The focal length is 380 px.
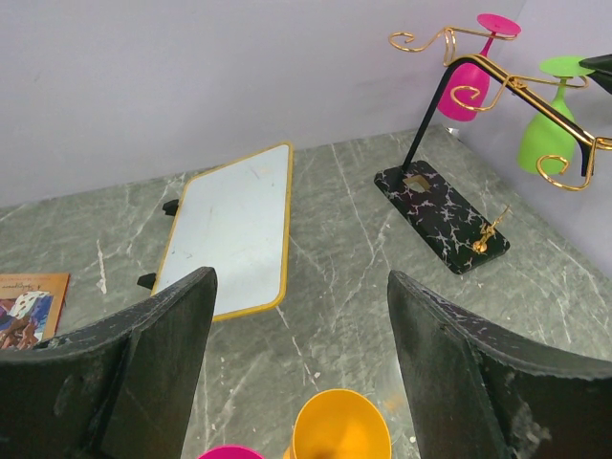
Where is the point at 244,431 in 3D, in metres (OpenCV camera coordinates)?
(-0.073, 0.240, 0.446)

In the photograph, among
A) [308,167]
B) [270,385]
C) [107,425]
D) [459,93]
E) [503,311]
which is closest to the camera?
[107,425]

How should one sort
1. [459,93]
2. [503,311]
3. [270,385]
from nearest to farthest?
[270,385], [503,311], [459,93]

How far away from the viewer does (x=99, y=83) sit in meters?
0.535

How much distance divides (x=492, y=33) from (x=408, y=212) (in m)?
0.328

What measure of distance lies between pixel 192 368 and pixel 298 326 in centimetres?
43.2

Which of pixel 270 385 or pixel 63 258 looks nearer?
pixel 270 385

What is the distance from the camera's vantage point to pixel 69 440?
6.1 centimetres

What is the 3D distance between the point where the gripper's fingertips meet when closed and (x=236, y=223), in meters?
0.394

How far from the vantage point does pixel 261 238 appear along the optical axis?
19.24 inches

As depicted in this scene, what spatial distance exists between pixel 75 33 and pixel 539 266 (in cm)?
82.4

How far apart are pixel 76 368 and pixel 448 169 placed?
2.867 ft

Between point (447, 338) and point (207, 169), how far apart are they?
697 mm

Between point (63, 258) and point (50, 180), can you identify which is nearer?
point (63, 258)

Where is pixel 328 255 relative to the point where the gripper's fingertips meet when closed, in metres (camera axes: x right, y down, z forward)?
(0.038, 0.021, 0.486)

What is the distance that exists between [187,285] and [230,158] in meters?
0.650

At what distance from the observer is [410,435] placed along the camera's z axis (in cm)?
46.8

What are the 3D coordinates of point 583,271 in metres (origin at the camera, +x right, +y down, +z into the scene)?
(0.523, 0.073, 0.695)

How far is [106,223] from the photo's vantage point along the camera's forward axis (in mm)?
615

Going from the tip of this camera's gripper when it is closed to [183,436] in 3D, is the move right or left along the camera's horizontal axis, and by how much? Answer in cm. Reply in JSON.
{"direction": "left", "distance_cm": 4.0}

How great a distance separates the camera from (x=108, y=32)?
1.617ft

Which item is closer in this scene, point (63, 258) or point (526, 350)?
point (526, 350)

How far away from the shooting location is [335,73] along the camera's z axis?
2.301ft

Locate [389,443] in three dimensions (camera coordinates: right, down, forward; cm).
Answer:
(7.0, 17.6, 30.9)

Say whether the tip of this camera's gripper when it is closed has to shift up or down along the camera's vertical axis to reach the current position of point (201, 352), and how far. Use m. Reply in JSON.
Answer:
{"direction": "down", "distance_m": 0.024}

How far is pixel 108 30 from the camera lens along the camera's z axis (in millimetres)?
490

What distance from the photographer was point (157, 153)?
2.175 ft
